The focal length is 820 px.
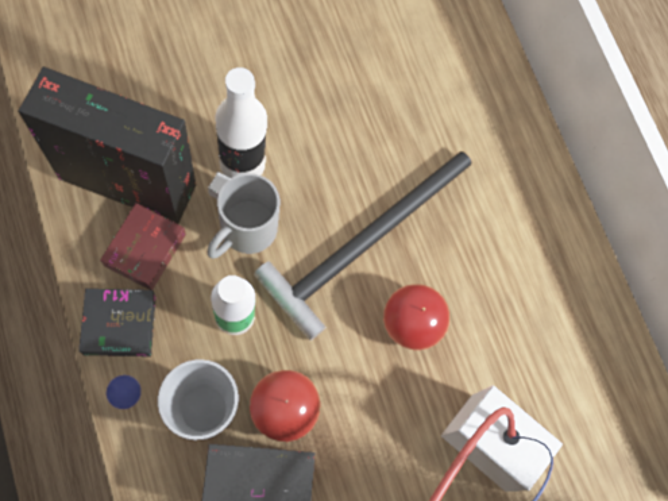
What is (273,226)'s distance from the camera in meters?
1.010

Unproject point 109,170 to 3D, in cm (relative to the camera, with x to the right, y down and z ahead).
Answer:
(-25.9, -9.2, 96.0)

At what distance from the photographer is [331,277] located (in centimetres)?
105.1

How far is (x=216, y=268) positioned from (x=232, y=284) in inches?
6.02

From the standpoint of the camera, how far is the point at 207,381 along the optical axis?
0.987 meters

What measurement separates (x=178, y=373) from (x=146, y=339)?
3.77 inches

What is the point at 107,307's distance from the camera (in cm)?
100.1

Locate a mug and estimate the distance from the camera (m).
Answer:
(246, 211), 1.081 m

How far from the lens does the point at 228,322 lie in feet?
3.158

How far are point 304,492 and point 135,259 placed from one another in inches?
13.67

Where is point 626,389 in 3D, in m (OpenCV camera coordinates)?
(0.381, 0.181, 1.066)

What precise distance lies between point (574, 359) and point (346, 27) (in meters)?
0.560

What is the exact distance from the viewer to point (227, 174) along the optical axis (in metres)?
1.081

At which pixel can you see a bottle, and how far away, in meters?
(240, 127), 0.945 meters

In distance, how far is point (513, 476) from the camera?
92.8 centimetres

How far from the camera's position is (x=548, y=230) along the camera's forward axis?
3.671 ft

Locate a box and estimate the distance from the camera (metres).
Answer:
(143, 246), 1.028 metres
